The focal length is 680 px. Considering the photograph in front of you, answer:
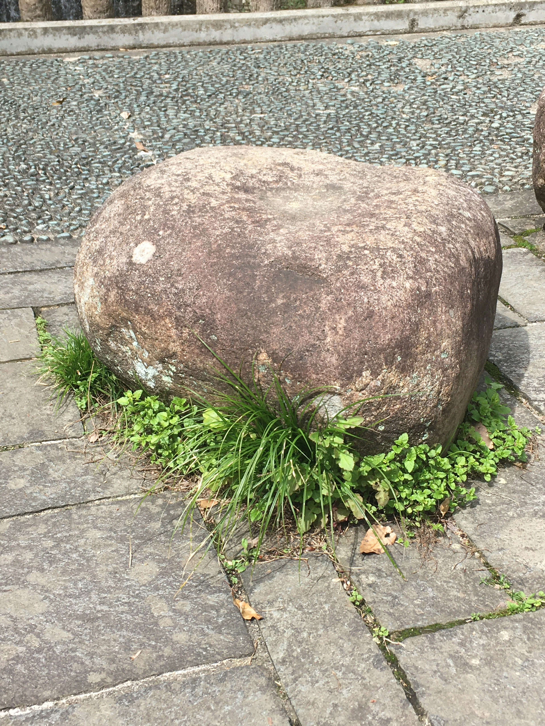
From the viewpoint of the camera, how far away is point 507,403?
2.91 metres

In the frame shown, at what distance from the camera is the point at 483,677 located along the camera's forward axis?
1.83m

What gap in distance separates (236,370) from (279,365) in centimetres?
17

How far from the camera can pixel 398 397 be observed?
2.16 m

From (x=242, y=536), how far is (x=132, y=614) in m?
0.45

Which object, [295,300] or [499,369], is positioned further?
[499,369]

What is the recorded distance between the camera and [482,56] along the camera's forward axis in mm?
7379

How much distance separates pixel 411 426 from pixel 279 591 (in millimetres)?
678

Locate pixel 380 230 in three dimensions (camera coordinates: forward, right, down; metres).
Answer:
(2.31, 0.37, -0.46)

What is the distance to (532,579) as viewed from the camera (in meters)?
2.12

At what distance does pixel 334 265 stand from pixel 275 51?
6.29m

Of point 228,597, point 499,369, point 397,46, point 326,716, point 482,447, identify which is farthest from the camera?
point 397,46

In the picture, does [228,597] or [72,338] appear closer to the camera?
[228,597]

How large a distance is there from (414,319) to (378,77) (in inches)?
216

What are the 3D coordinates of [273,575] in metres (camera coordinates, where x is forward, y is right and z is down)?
(2.14, 0.00, 0.67)

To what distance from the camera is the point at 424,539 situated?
2.27 metres

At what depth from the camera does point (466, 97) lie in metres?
6.43

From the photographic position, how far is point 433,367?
2.18m

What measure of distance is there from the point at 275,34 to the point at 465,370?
22.5 feet

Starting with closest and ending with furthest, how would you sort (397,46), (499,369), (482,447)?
(482,447), (499,369), (397,46)

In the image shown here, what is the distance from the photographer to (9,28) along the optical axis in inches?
285

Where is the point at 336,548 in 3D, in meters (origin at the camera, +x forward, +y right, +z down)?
(2.24, 0.21, 0.62)
